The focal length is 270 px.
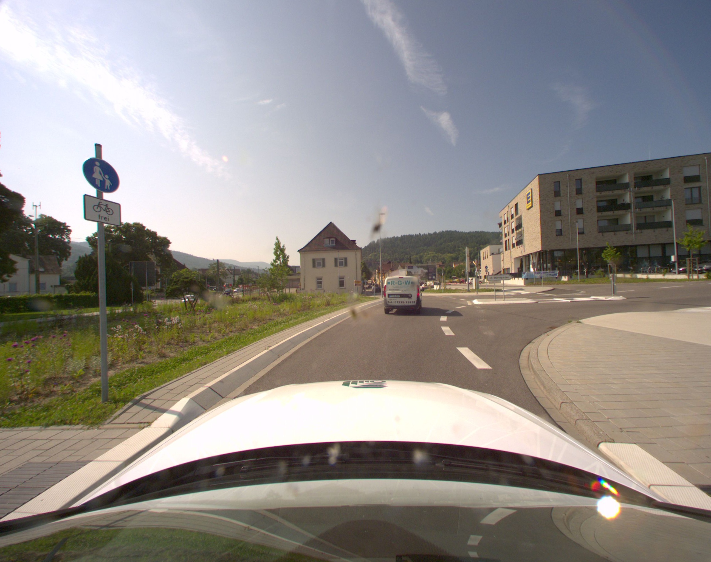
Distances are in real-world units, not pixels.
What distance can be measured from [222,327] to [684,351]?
12.2m

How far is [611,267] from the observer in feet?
109

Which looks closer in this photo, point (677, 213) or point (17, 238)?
point (677, 213)

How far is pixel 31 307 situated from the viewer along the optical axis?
92.4 feet

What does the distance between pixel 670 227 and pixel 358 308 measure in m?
51.2

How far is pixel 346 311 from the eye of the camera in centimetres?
1322

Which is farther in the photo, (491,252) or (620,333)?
(491,252)

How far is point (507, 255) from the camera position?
62147 millimetres

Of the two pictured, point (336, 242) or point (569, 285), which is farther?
point (336, 242)

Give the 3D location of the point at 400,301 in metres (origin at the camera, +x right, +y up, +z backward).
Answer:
(1.83, -0.99, -12.32)

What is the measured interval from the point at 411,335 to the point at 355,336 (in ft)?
5.20

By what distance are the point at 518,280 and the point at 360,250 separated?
2767cm

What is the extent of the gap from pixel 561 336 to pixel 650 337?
1.75 meters

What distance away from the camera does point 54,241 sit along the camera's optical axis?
226 ft

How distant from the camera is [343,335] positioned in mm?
7685

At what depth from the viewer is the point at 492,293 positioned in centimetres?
2938

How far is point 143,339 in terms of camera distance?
681cm

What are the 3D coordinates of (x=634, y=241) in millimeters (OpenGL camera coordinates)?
(40583, 5617, -39372)

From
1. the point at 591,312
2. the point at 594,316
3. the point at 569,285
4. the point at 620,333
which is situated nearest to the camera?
the point at 620,333

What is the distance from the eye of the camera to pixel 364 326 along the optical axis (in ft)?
30.0

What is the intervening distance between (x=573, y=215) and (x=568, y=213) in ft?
2.89

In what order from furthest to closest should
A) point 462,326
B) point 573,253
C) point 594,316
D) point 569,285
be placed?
point 573,253 → point 569,285 → point 594,316 → point 462,326

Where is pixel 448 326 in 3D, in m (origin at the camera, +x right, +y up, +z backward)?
(2.93, -1.56, -8.90)
